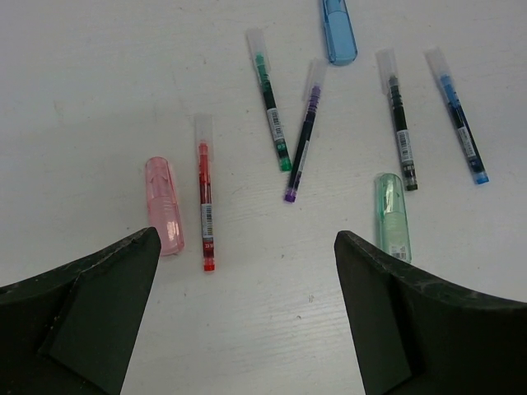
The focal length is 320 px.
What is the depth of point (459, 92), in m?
0.322
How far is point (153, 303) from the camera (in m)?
0.277
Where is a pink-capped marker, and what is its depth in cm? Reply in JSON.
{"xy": [163, 213], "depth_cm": 27.4}
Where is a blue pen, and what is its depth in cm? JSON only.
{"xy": [436, 59], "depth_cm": 32.4}
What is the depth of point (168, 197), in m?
0.277
